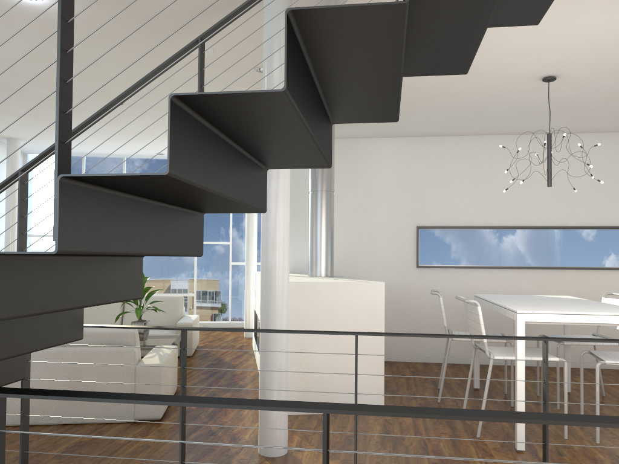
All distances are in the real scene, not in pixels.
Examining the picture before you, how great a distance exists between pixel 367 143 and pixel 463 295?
5.76 feet

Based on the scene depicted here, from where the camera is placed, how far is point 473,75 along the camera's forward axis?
11.5 feet

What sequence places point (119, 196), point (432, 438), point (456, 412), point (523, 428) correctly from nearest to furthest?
point (456, 412)
point (119, 196)
point (523, 428)
point (432, 438)

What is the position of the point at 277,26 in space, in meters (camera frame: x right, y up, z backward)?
(-0.16, 1.11, -2.73)

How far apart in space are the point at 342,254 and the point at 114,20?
2.97 meters

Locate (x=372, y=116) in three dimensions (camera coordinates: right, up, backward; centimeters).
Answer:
(22, 46, -189)

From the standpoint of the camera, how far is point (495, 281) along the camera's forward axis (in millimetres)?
5115

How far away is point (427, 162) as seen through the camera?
523 cm

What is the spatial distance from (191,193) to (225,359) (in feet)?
13.3

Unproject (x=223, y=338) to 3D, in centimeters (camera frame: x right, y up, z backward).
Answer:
(-106, -114, -662)

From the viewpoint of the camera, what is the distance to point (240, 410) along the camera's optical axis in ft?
11.4

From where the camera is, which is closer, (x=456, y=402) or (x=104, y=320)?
(x=456, y=402)

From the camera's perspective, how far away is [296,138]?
1.51 meters

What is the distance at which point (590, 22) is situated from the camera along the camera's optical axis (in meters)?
2.71

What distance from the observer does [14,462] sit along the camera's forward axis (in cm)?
257

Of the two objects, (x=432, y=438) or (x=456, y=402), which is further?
(x=456, y=402)

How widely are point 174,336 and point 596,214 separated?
4057mm

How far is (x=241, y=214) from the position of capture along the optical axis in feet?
25.6

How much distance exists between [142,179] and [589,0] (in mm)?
2336

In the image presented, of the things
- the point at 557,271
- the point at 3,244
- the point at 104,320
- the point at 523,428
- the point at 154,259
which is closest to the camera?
the point at 523,428

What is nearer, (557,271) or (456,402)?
(456,402)

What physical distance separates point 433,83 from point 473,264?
7.10 feet

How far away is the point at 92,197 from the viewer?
4.19 feet
